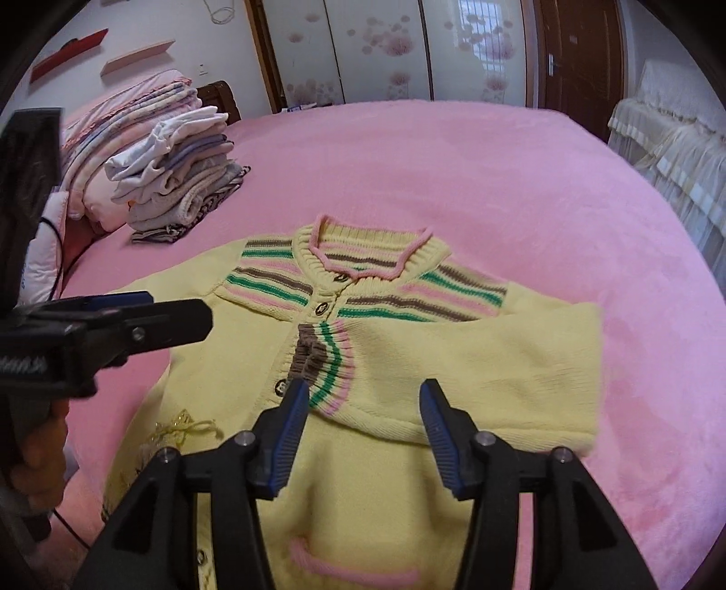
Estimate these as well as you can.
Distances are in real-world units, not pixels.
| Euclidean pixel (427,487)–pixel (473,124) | 87.8 cm |
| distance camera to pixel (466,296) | 21.1 cm |
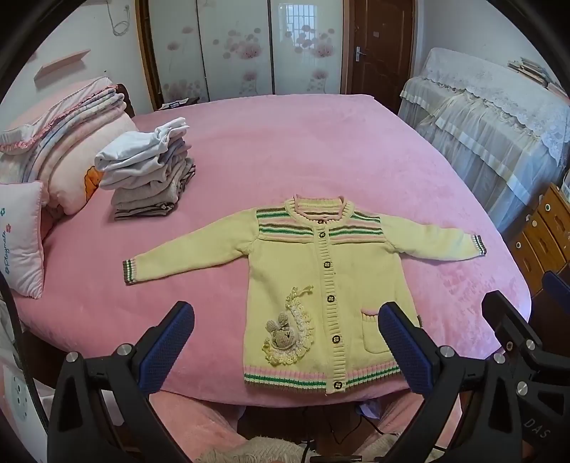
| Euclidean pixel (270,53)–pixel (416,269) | 228.2 cm |
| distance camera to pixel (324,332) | 31.6 cm |
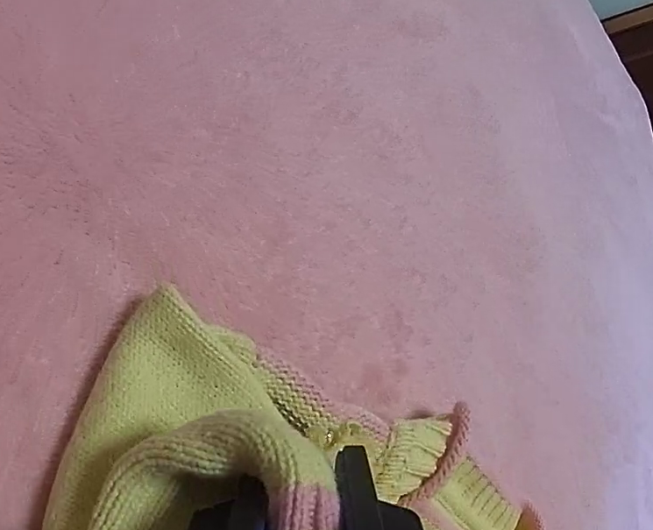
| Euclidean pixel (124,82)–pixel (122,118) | 1.3 cm |
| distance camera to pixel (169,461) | 10.2 cm |
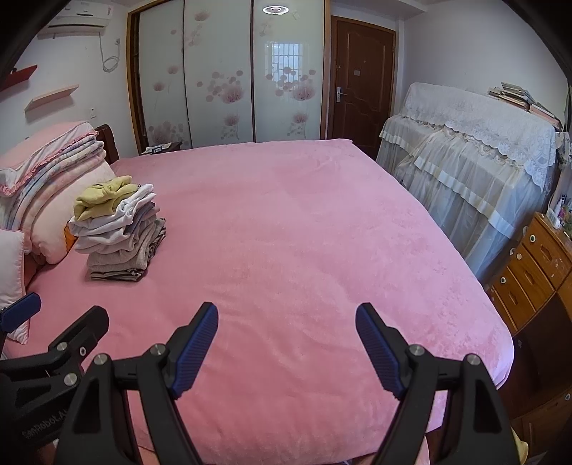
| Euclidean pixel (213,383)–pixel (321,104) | 237.7 cm |
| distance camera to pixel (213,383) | 32.4 cm |
